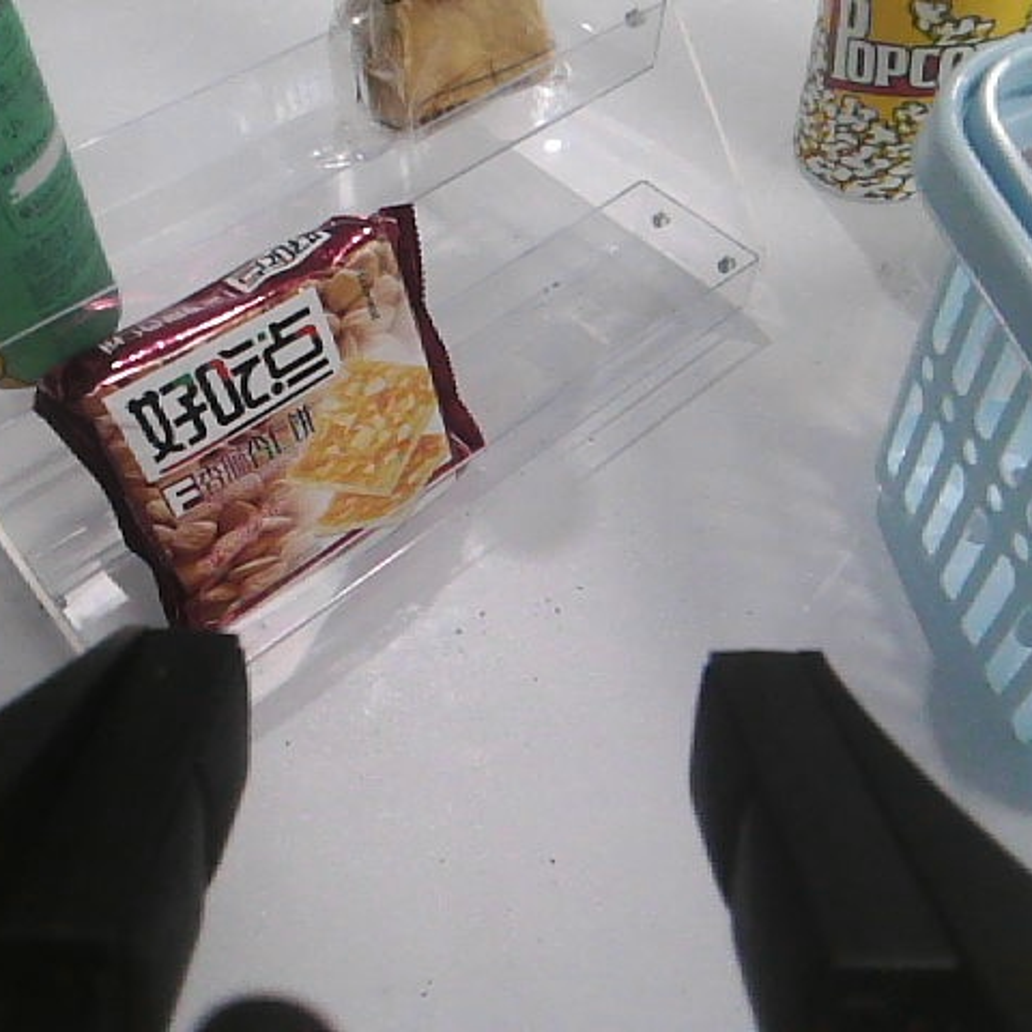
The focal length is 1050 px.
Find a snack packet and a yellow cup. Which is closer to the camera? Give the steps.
Snack packet: pixel (267, 420), depth: about 36.8 cm
Yellow cup: pixel (884, 54), depth: about 50.6 cm
Compare the depths: 36.8 < 50.6
Closer to the camera: snack packet
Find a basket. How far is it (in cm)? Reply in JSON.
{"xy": [1028, 446], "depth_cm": 32.4}
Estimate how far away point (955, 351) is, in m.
0.361
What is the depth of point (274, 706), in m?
0.401
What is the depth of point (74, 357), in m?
0.345
